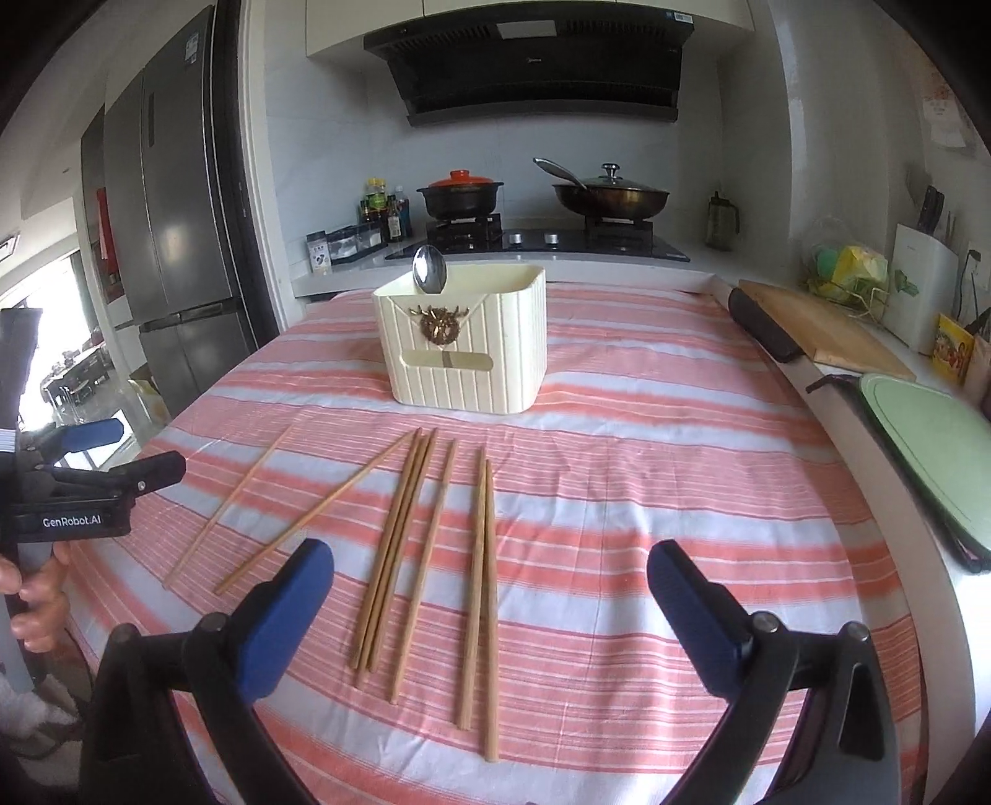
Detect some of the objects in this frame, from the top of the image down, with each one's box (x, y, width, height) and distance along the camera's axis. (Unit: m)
1. black wok: [534, 158, 135, 62], 0.744 m
2. black pot: [417, 182, 87, 38], 0.887 m
3. black pot: [554, 185, 115, 36], 0.777 m
4. black gas stove: [386, 214, 303, 49], 0.944 m
5. silver spoon: [413, 244, 34, 50], 0.412 m
6. white knife holder: [373, 263, 174, 151], 0.333 m
7. wooden chopstick: [350, 429, 72, 241], 0.193 m
8. wooden chopstick: [367, 429, 71, 243], 0.317 m
9. wooden chopstick: [457, 447, 29, 283], 0.188 m
10. wooden chopstick: [484, 459, 16, 303], 0.140 m

